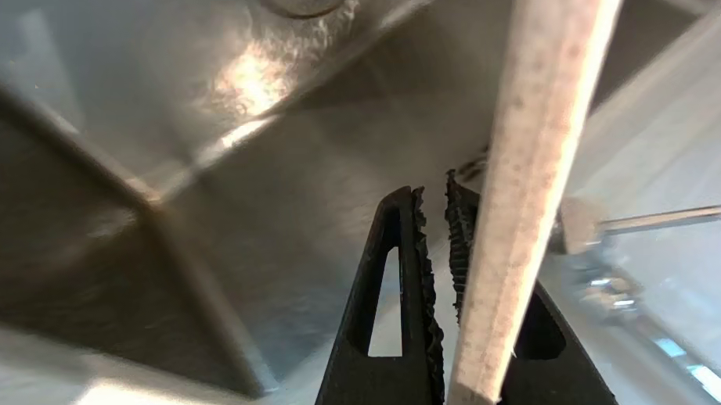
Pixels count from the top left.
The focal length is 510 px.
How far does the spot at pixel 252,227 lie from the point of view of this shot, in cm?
43.1

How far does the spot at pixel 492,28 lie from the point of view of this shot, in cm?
47.0

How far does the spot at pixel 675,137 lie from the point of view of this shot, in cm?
48.8

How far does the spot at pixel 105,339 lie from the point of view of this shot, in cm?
23.8

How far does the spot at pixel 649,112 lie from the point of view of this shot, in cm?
46.6

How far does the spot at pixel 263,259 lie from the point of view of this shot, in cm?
41.7

